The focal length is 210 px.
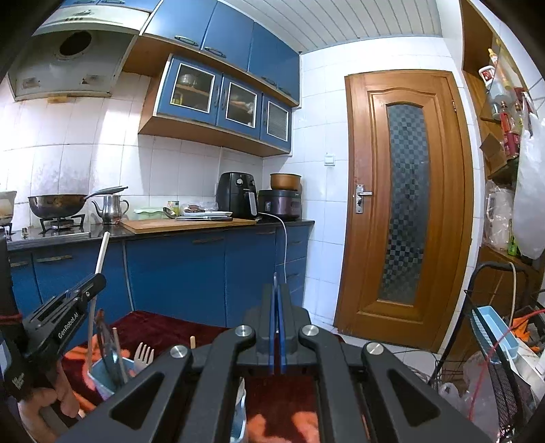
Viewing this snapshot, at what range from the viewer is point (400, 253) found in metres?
1.11

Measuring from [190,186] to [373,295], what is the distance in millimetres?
1397

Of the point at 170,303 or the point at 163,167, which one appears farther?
the point at 163,167

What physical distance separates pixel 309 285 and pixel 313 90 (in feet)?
5.21

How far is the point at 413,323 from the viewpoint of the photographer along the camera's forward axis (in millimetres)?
1044

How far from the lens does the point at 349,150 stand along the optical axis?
1244 mm

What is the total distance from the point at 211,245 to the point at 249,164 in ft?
3.26

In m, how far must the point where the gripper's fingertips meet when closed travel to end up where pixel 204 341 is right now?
0.36

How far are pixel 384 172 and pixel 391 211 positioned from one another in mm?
241

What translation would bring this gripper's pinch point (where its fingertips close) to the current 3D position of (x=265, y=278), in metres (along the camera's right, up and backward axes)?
(-0.047, -0.211, -1.093)

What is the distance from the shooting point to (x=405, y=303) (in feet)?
3.62

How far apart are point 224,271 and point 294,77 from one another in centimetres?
157.9

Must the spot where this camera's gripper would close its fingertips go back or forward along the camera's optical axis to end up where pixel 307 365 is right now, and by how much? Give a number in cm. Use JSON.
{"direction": "back", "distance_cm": 6.3}

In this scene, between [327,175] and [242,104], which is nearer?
[242,104]

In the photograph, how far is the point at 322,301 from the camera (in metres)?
1.54

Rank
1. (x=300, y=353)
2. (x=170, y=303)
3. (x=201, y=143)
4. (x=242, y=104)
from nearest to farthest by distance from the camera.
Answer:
1. (x=300, y=353)
2. (x=170, y=303)
3. (x=242, y=104)
4. (x=201, y=143)

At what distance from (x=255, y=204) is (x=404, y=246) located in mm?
948

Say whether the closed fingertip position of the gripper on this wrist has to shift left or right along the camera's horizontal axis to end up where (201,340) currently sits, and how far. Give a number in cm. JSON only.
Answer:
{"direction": "left", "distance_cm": 16.0}

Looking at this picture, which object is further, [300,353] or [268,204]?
[268,204]

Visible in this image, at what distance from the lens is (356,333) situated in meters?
1.28

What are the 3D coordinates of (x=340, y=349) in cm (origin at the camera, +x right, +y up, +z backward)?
(2.5, -4.2, -6.6)

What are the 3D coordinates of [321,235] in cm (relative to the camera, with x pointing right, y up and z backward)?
(35.0, 0.4, -150.3)

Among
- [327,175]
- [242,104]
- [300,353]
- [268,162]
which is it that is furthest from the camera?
[268,162]

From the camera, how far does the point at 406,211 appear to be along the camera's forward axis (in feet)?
3.49

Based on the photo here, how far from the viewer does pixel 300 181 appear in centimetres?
156.8

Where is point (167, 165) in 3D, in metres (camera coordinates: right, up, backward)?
(-0.658, 0.445, -1.132)

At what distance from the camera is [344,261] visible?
4.373 ft
